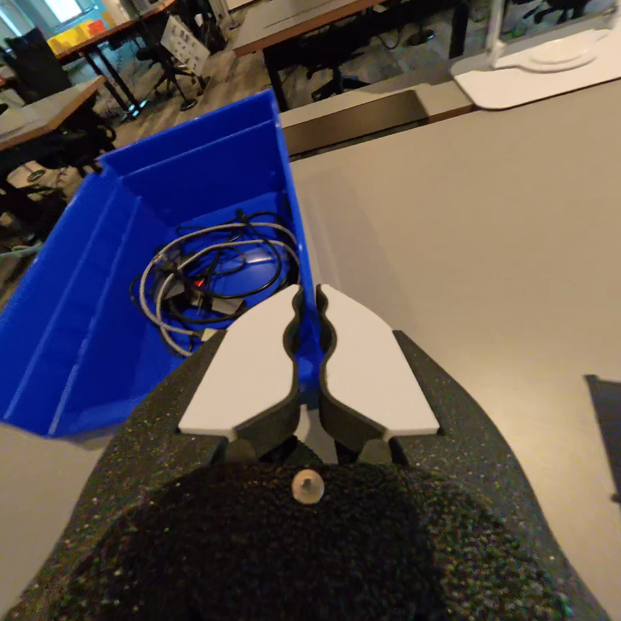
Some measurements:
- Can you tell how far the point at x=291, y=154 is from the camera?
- Depth: 0.397 meters.
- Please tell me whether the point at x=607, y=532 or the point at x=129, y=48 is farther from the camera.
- The more distant is the point at x=129, y=48.
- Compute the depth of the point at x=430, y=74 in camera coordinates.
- It's roughly 0.412 meters from the lens.
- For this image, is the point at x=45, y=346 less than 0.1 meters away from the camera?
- no
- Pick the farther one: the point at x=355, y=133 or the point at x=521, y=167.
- The point at x=355, y=133 is farther.
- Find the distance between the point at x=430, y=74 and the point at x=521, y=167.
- Roughly 0.273 meters.
